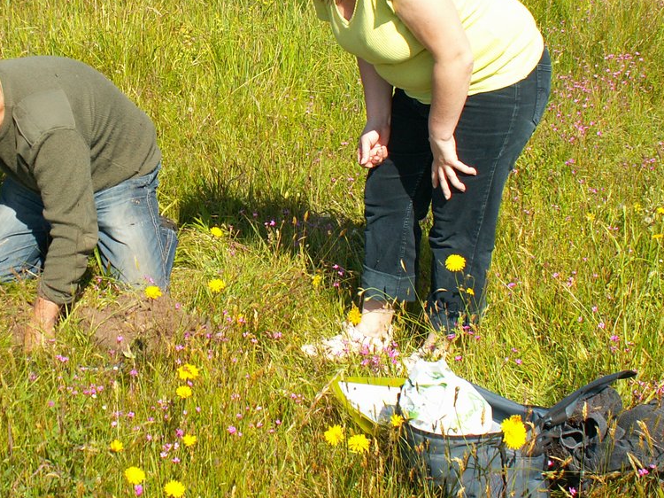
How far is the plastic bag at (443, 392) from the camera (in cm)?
233.0
